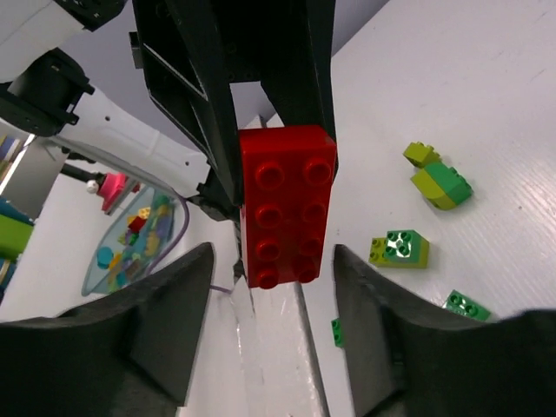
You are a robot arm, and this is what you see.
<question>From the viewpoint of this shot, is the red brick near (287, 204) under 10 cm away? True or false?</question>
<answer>false</answer>
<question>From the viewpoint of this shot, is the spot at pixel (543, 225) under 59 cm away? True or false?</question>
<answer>true</answer>
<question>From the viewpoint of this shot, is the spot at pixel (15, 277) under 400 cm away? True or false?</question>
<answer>true</answer>
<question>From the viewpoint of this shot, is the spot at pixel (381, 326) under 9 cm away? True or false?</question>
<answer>true</answer>
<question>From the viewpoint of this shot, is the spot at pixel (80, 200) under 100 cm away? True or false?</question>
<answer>false</answer>
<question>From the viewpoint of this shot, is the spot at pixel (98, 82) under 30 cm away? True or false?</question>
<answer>false</answer>
